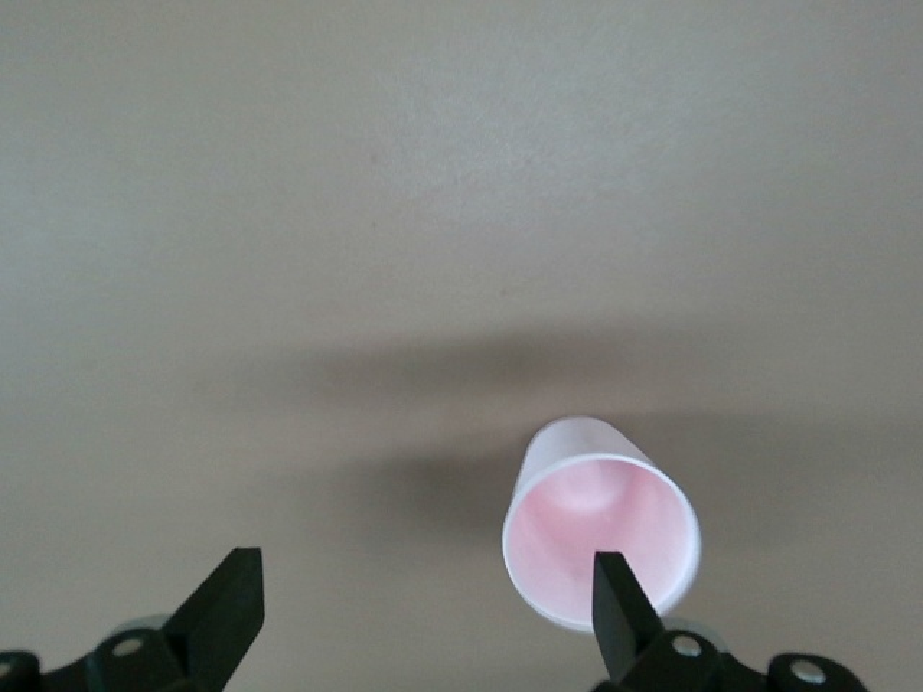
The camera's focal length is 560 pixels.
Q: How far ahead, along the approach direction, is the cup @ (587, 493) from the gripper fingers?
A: ~109 mm
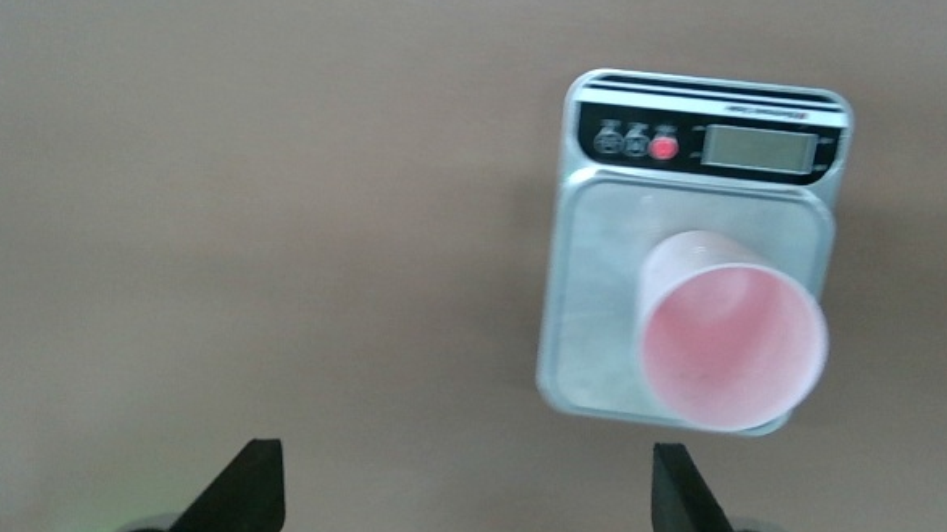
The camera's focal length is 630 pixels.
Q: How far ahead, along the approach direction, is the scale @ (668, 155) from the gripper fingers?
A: ~170 mm
